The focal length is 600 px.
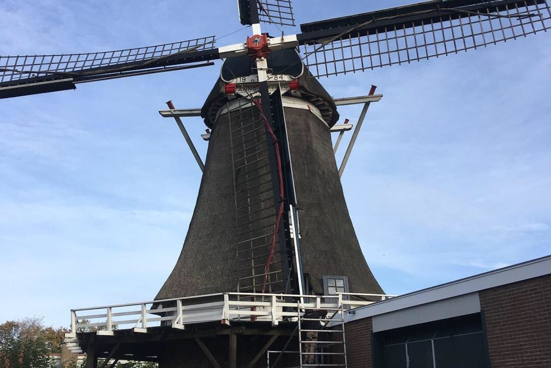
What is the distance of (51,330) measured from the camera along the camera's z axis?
1720 inches

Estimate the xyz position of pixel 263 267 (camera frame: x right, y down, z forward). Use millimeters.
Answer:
(-298, 2028, 14773)

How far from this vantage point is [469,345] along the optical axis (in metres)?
9.59

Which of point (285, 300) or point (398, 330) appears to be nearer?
point (398, 330)

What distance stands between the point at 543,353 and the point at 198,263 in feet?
30.1

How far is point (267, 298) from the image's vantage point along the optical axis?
46.3 feet

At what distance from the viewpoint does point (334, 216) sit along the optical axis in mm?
16391

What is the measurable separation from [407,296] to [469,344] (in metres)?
1.49

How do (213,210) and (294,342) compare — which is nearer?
(294,342)

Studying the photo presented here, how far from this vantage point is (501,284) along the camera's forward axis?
8.75m

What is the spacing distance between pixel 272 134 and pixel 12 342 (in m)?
15.2

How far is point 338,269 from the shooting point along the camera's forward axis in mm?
15031

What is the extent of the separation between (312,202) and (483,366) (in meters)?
7.44

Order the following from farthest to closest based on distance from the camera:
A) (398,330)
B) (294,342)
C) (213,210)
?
(213,210)
(294,342)
(398,330)

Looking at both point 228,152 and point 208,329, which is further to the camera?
point 228,152

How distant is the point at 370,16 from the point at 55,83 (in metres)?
8.94

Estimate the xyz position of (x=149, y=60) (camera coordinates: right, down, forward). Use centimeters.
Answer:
(-348, -341, 1675)

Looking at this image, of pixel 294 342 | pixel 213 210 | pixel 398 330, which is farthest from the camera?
pixel 213 210

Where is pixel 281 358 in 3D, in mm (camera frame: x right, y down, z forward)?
(131, 3954, 13734)

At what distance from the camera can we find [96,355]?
46.7 ft

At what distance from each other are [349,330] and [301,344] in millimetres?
1043

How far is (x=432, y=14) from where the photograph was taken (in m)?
15.1

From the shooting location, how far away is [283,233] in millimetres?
13773
